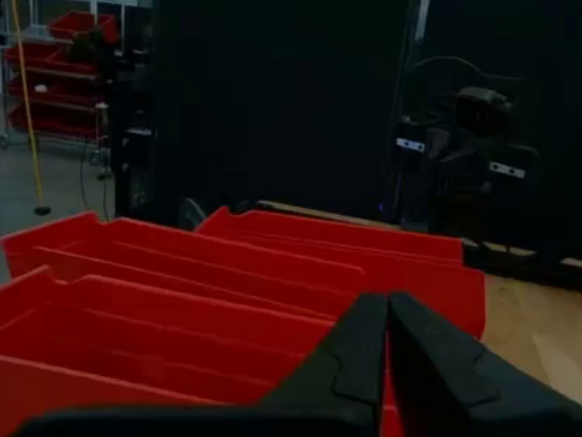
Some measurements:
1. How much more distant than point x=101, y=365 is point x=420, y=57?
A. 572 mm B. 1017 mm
B.
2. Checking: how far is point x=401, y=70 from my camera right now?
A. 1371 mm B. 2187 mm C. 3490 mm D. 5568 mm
A.
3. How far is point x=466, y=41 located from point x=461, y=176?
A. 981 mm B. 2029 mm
A.
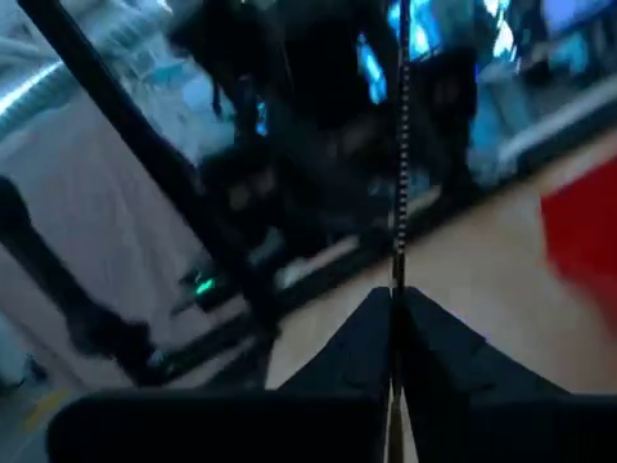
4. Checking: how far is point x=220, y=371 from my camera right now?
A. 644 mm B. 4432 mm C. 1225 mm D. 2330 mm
A.
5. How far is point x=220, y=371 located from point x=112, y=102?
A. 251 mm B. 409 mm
B.
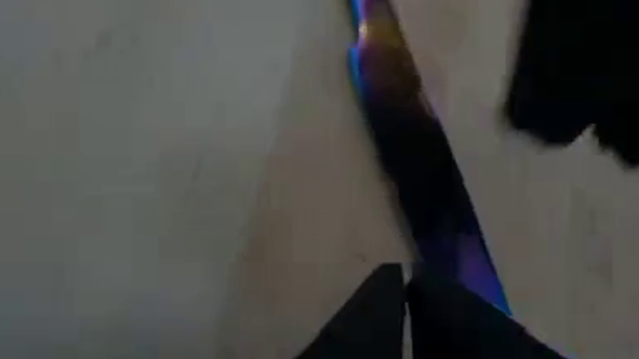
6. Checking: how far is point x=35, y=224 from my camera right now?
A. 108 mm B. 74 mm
A.
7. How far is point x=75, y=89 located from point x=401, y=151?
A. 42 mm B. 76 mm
B.
